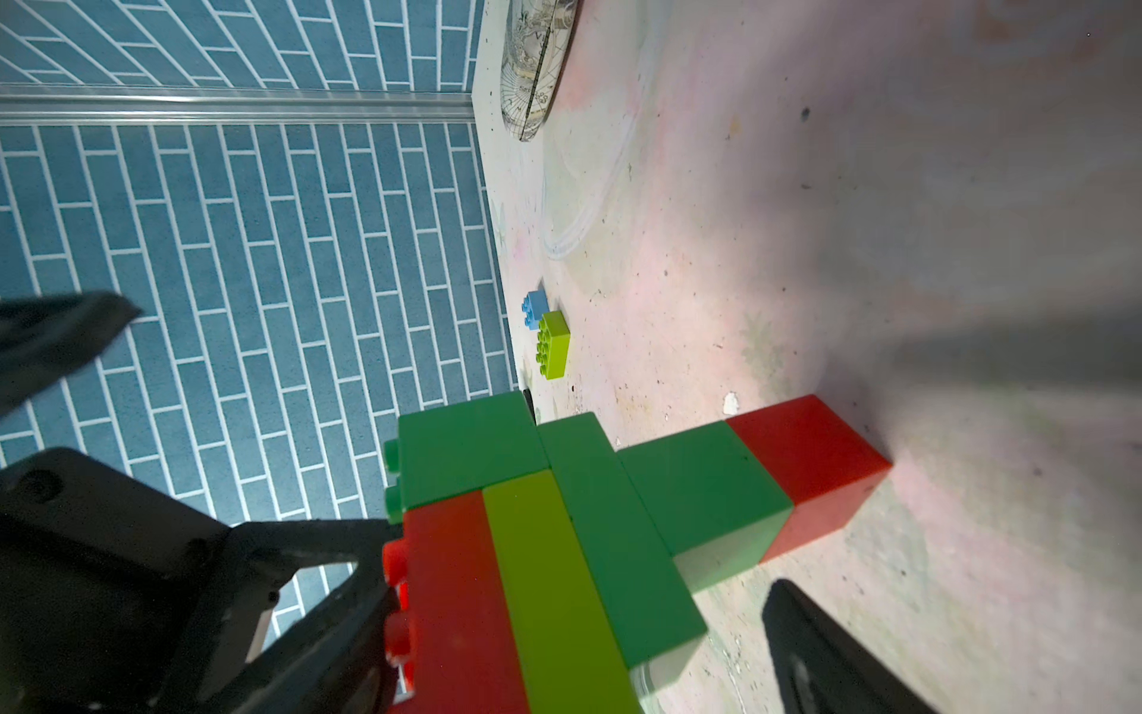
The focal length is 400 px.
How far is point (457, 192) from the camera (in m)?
0.745
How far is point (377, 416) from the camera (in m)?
0.722
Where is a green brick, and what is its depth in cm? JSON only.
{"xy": [470, 444], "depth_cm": 10.8}
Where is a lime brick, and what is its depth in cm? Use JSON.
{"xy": [573, 665], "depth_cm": 7.5}
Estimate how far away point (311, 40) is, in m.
0.545
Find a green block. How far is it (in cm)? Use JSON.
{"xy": [719, 509], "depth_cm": 10.4}
